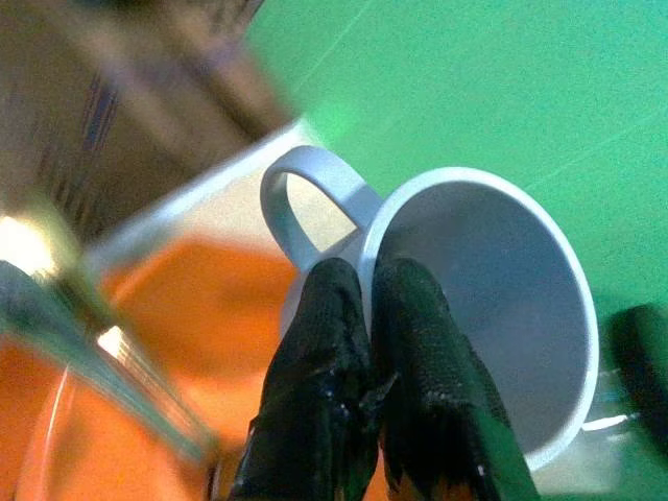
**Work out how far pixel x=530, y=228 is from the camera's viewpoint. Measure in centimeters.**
12.8

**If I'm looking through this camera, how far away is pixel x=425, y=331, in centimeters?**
6.9

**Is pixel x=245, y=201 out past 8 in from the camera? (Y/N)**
Y.

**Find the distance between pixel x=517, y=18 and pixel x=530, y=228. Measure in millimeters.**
194

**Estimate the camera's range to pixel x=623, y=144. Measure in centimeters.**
25.6

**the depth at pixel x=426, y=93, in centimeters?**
30.5

